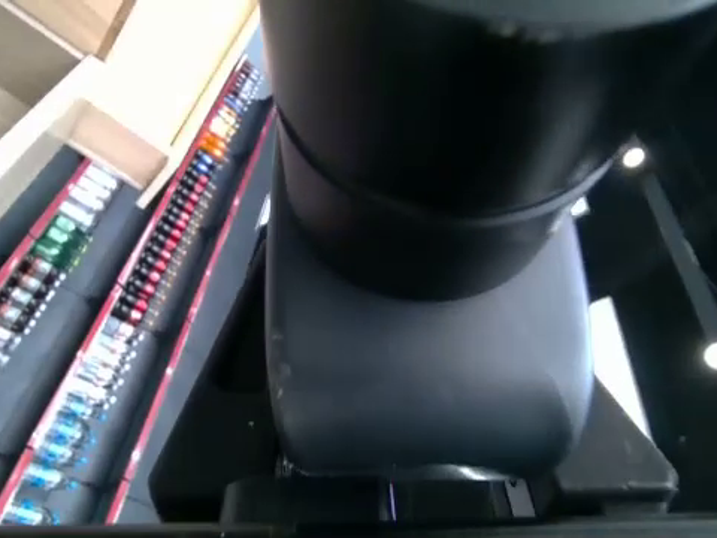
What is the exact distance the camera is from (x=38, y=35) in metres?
0.69

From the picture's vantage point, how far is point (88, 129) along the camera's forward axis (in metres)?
0.81

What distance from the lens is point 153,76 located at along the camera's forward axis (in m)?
0.95

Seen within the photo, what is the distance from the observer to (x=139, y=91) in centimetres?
90.2

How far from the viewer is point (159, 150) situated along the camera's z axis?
33.50 inches

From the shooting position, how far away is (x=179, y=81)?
999 millimetres

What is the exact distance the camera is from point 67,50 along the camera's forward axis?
0.71 metres

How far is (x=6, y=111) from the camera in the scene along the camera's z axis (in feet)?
2.44

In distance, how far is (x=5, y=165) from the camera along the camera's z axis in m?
0.54
